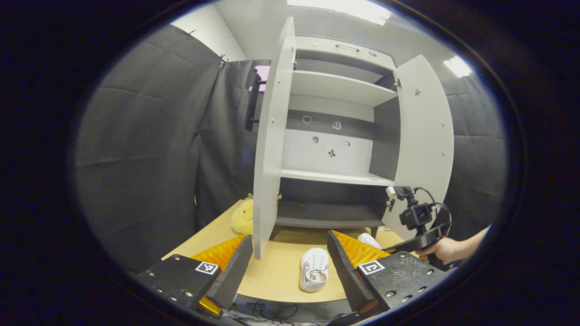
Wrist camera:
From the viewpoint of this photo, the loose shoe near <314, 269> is 33.0 cm away.
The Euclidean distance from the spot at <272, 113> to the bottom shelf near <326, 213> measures 55.0 cm.
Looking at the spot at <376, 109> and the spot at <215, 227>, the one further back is the spot at <376, 109>.
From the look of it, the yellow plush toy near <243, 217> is 55.1 cm from the camera.
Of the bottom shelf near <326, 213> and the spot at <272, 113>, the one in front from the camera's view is the spot at <272, 113>.
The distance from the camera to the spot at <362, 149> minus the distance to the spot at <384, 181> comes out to 27.8 cm.
